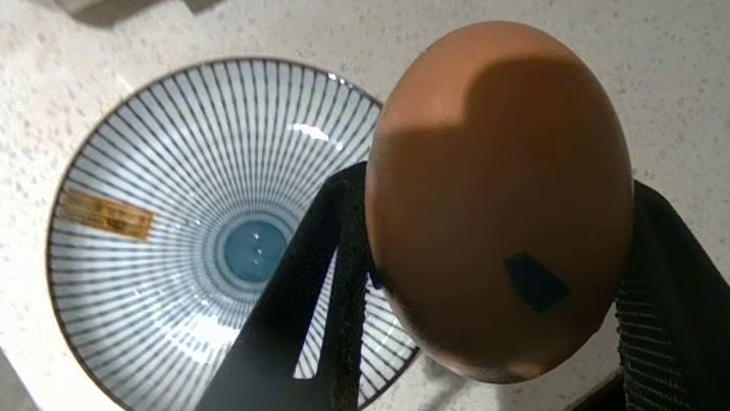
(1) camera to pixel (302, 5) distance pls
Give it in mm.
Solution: 356 millimeters
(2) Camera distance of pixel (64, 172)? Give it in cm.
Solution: 30.7 centimeters
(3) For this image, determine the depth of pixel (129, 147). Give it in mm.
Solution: 324 millimeters
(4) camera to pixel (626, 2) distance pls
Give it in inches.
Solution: 14.2 inches
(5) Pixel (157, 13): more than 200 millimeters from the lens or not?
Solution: yes
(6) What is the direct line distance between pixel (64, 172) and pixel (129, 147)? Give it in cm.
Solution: 3.1 centimeters
